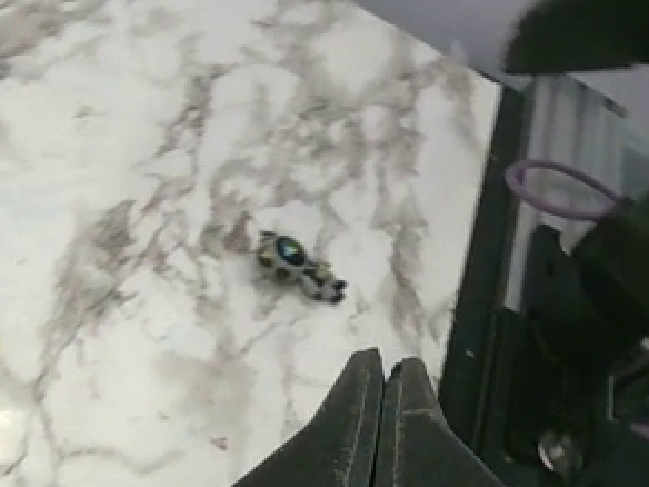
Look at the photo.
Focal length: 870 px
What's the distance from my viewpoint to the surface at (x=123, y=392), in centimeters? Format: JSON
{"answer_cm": 43.7}
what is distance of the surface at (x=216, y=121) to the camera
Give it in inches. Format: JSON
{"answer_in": 22.7}
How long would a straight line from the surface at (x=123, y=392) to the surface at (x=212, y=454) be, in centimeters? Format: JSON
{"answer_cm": 5.3}
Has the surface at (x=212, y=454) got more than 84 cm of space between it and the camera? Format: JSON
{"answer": false}
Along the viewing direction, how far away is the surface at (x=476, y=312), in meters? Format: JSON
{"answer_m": 0.564}
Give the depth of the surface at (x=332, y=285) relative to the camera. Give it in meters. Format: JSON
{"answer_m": 0.517}
